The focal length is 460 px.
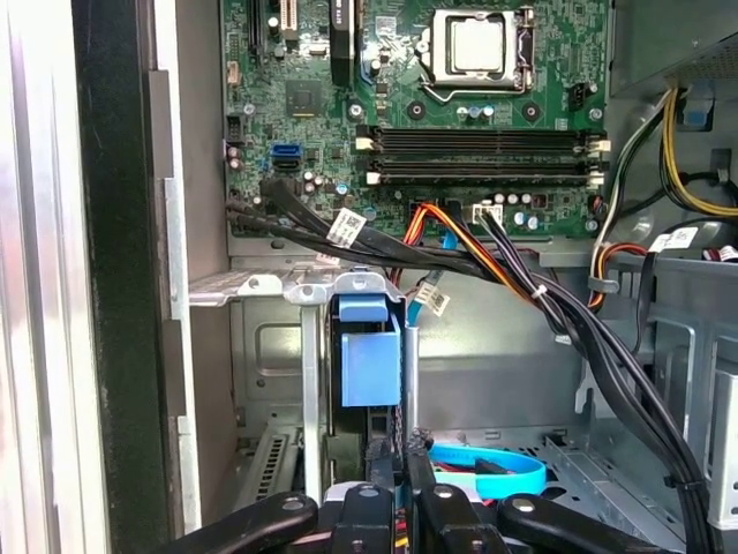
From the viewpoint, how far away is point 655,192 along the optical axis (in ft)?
1.04

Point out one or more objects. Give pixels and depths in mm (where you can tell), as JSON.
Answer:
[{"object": "blue plastic latch", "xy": [370, 352], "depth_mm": 162}, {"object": "cage", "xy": [265, 289], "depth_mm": 155}, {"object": "light-blue flat cable", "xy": [484, 471]}]

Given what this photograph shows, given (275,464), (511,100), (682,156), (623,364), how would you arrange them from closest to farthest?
(623,364) < (275,464) < (511,100) < (682,156)

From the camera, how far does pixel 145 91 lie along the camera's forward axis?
0.13 meters

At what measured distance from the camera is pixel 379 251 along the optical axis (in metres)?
0.23

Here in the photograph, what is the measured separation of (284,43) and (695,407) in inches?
12.08

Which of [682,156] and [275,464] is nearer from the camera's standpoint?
[275,464]

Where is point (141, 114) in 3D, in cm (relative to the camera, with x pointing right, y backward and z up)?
(-6.7, -13.2, 4.9)

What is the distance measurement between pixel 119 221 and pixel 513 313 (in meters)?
0.27

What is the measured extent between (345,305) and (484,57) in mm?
213

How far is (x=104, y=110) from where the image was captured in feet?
0.43

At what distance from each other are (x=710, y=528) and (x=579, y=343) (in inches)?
3.72

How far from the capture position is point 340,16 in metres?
0.22

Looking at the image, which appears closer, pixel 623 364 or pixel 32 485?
pixel 32 485

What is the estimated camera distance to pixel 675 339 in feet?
0.99

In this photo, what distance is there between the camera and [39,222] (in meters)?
0.13

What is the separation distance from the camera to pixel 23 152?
0.13 m

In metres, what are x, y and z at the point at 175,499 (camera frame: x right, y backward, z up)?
(-0.064, -0.150, -0.072)
